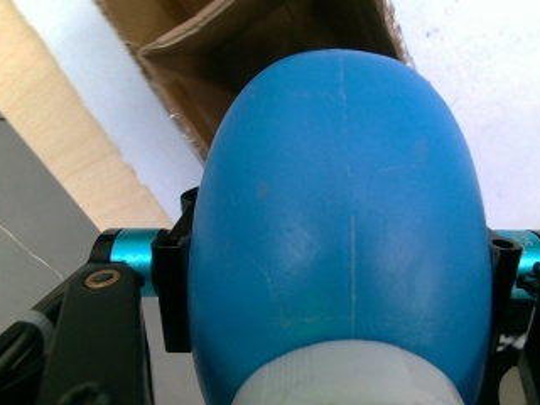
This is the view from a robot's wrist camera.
Relative to the camera, point (211, 17) sits at a depth of 14.6 cm.
Seen from the camera, of point (21, 179) and point (262, 216) the further one is point (21, 179).
The vector from point (220, 260) to point (102, 81) has a length of 31.8 cm.
The camera sees point (464, 129) at a depth of 31.0 cm.
